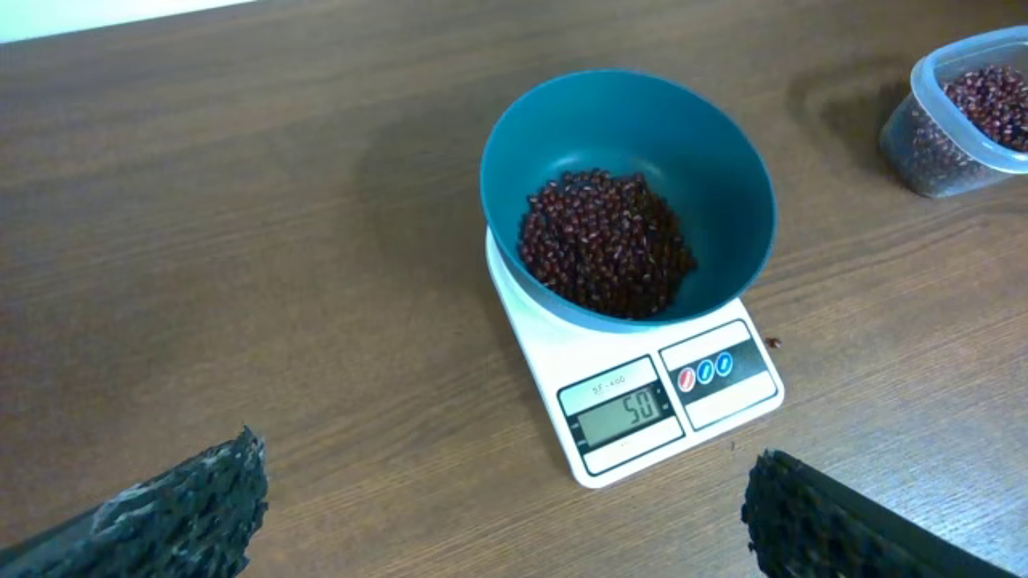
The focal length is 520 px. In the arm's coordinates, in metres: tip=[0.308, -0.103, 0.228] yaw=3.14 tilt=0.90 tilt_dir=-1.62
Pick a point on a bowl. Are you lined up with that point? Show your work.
Bowl: at (619, 121)
Going straight down, the gripper lands at: (485, 518)
Error right in the image ≈ 0.080 m
Error up in the image ≈ 0.244 m
Image right, in the arm's axes = (cos(yaw), sin(yaw)) = (cos(3.14), sin(3.14)) = (-1.000, 0.002)
Image up, in the arm's axes = (-sin(yaw), cos(yaw)) = (-0.002, -1.000)
Move = error right × image right + error up × image up = 0.080 × (-1.000, 0.002) + 0.244 × (-0.002, -1.000) = (-0.080, -0.244) m
Goal = tip + move = (0.308, -0.103) + (-0.080, -0.244) = (0.228, -0.347) m
Length of the move = √((-0.080)² + (-0.244)²) = 0.257 m
Lined up (within 0.02 m)? 0.257 ≥ 0.02, so no
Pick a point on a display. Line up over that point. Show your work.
Display: at (630, 410)
Going straight down, the gripper lands at: (485, 518)
Error right in the image ≈ 0.088 m
Error up in the image ≈ 0.062 m
Image right, in the arm's axes = (cos(yaw), sin(yaw)) = (cos(3.14), sin(3.14)) = (-1.000, 0.002)
Image up, in the arm's axes = (-sin(yaw), cos(yaw)) = (-0.002, -1.000)
Move = error right × image right + error up × image up = 0.088 × (-1.000, 0.002) + 0.062 × (-0.002, -1.000) = (-0.088, -0.062) m
Goal = tip + move = (0.308, -0.103) + (-0.088, -0.062) = (0.220, -0.165) m
Length of the move = √((-0.088)² + (-0.062)²) = 0.108 m
Lined up to begin with (within 0.02 m)? 0.108 ≥ 0.02, so no
